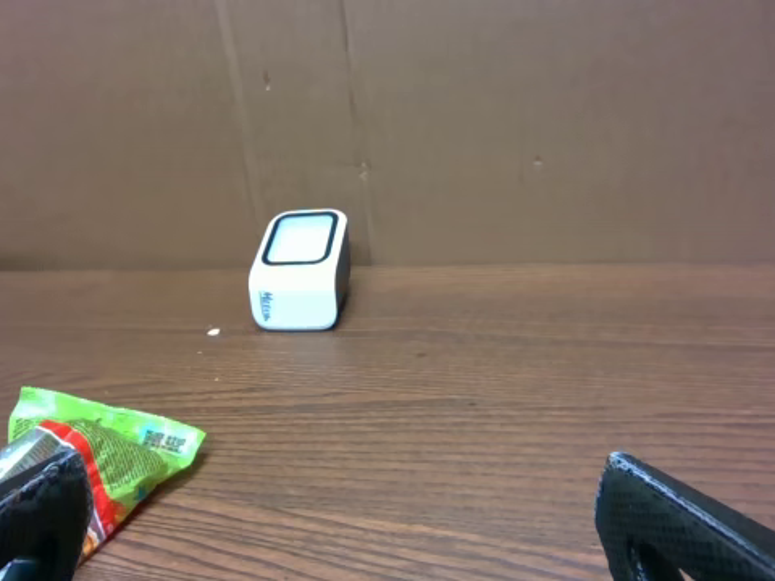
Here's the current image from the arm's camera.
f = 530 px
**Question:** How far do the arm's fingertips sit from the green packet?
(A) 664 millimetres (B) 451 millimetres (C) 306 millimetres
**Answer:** C

